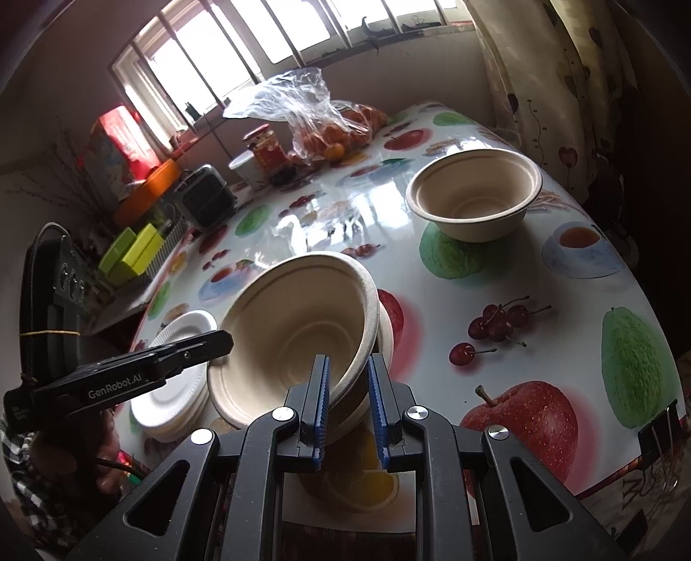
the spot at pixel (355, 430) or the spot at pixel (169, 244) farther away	The spot at pixel (169, 244).
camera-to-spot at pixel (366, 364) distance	4.9 inches.
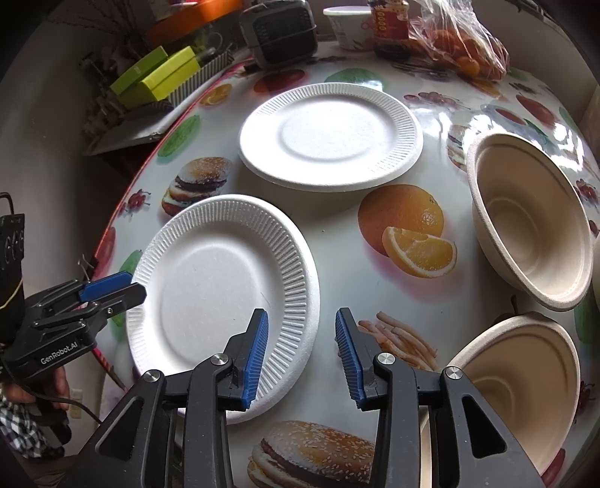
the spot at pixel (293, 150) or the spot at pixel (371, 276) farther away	The spot at pixel (293, 150).
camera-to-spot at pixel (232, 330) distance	5.9 inches.
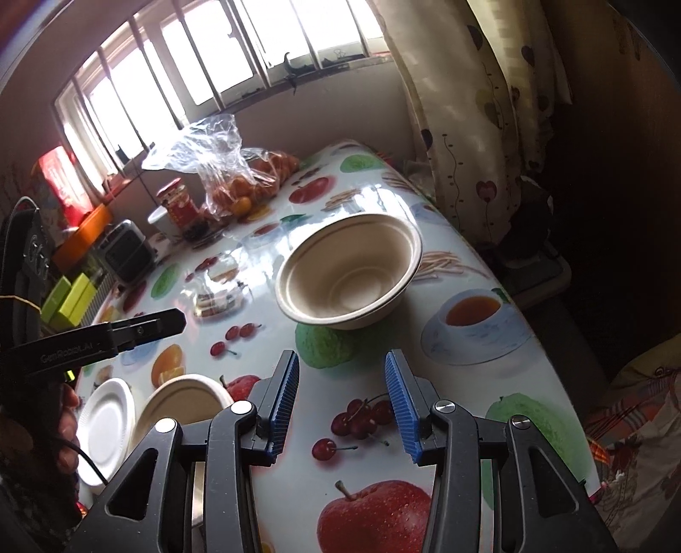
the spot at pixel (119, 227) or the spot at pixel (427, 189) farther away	The spot at pixel (427, 189).
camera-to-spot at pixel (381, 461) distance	5.9 inches.
